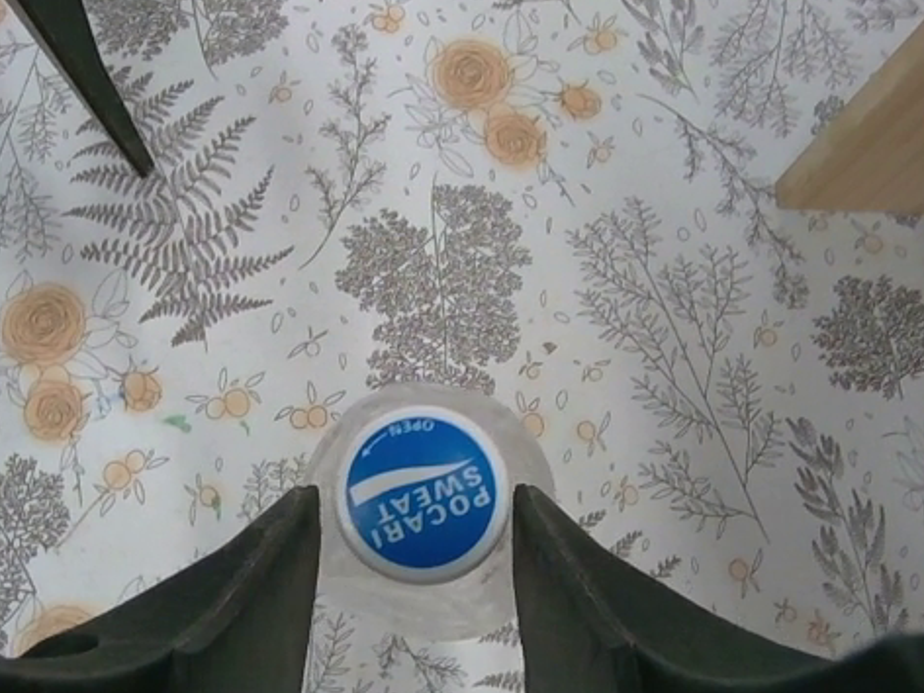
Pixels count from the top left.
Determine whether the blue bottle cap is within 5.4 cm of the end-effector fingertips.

Yes.

